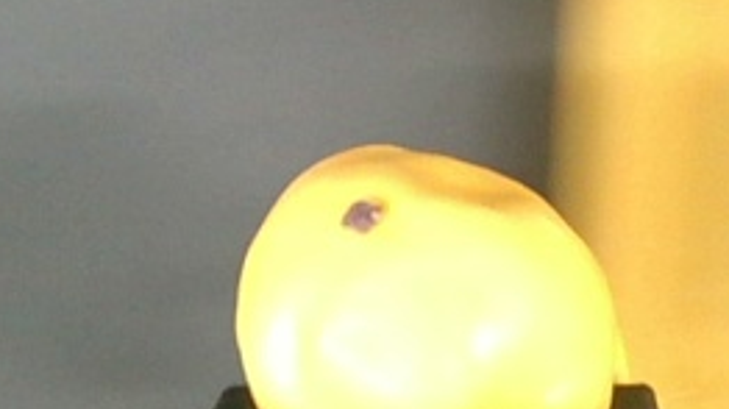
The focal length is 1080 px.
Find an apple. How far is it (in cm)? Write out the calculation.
Position in the image: (424, 313)
Edge pixels: (254, 396), (610, 396)
Size in pixels = 610 - 254 = 356 px
True size ≈ 4.7 cm
Depth = focal length * true size / size in pixels = 1080 * 4.7 / 356 = 14.3 cm
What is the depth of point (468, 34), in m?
0.288
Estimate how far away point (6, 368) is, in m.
0.302
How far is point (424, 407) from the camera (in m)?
0.133
